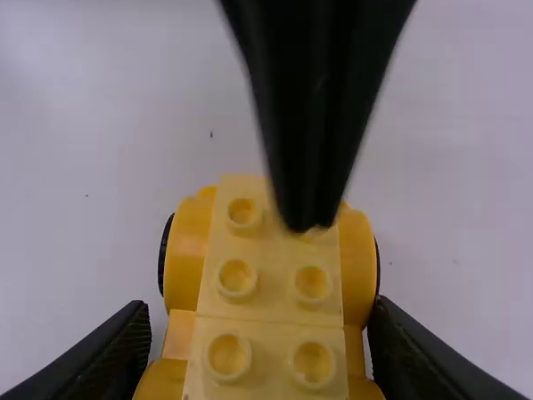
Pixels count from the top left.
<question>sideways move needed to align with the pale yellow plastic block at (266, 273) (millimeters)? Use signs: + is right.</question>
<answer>2</answer>
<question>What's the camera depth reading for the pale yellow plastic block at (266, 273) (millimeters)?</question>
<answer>76</answer>
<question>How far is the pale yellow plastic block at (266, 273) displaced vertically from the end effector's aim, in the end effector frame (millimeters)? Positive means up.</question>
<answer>23</answer>
